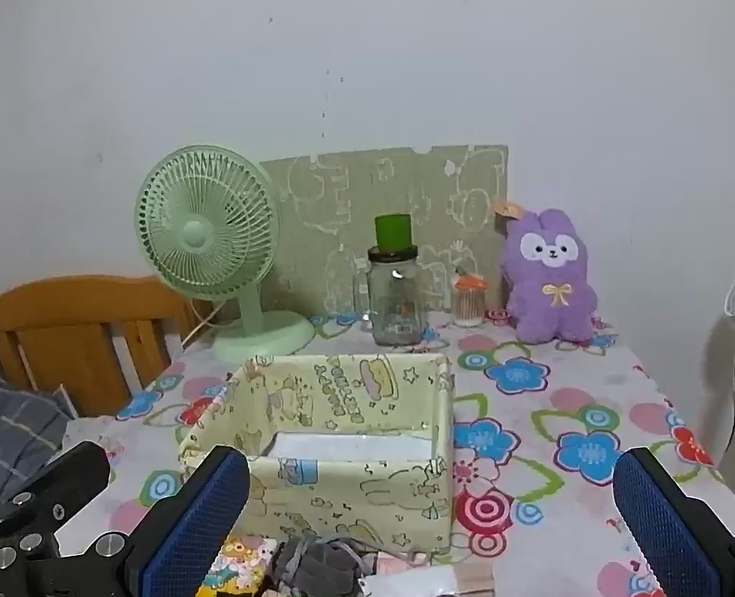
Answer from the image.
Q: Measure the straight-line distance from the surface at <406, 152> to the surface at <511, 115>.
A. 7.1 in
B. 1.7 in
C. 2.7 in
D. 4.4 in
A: A
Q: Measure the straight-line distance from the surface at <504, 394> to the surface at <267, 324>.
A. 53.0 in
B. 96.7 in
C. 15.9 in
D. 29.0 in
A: C
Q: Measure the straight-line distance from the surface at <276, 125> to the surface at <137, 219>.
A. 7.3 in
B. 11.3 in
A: B
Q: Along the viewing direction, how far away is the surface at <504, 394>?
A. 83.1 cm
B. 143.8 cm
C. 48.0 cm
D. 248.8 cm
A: C
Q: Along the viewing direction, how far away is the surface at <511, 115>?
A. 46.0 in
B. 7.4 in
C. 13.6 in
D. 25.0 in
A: D
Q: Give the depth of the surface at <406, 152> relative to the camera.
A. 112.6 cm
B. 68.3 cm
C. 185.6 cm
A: B
